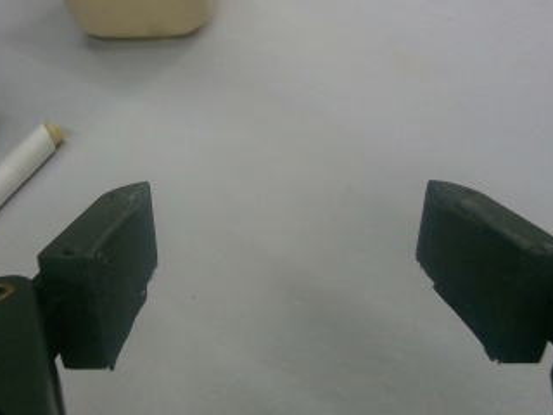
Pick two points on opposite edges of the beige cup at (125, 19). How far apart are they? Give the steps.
True size ≈ 7.4 cm
Edge pixels: (75, 19), (208, 19)
Size in the image = 208 - 75 = 133 px
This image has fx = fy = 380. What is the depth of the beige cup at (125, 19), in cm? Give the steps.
Depth = focal length · true size / size in the image = 380 · 7.4 / 133 = 21.1 cm
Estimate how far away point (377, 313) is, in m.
0.141
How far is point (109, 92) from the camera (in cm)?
20.5
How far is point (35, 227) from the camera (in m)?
0.163
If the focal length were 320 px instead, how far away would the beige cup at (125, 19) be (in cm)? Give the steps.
Depth = focal length · true size / size in the image = 320 · 7.4 / 133 = 17.8 cm
